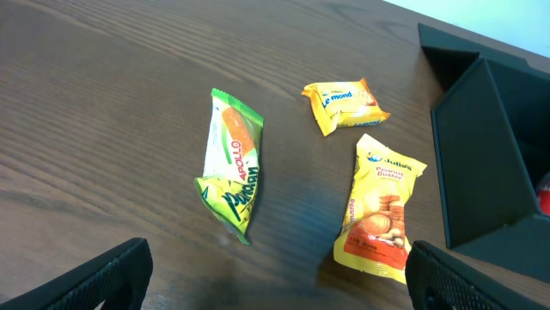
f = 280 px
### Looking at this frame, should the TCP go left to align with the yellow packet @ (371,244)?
no

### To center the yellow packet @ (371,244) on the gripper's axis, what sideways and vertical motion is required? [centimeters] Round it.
right 7, then down 7

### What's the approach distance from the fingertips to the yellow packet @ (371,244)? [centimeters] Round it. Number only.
8

